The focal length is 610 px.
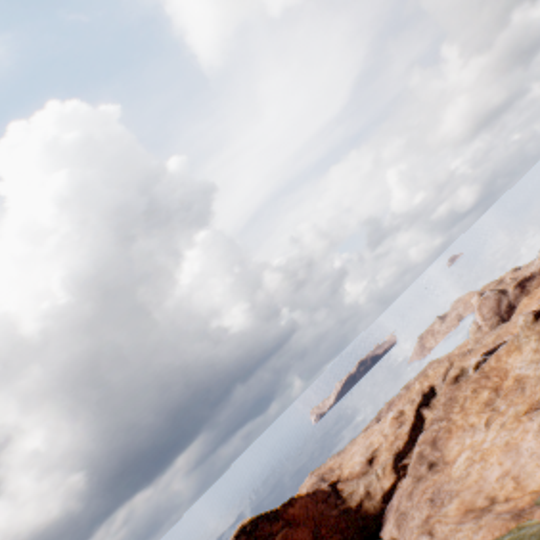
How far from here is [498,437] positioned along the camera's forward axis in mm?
42812

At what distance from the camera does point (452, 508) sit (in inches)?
1517

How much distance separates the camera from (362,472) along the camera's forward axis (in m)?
75.1

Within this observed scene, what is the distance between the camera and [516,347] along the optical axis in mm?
60271

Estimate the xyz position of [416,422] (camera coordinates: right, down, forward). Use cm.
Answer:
(1793, 1813, 7341)

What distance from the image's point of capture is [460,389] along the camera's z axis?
6151 centimetres

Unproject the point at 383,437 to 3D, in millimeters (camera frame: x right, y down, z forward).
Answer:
(15031, 21349, 78962)

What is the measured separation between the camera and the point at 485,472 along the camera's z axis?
40.0 meters

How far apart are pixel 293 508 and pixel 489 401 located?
71.5 feet

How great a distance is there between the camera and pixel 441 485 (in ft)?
145

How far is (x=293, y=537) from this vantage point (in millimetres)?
58582

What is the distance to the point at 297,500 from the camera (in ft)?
204

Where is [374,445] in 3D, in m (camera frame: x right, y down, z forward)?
(13.86, 22.41, 79.42)

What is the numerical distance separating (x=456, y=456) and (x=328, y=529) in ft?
54.7

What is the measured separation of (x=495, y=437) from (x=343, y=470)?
3915 cm
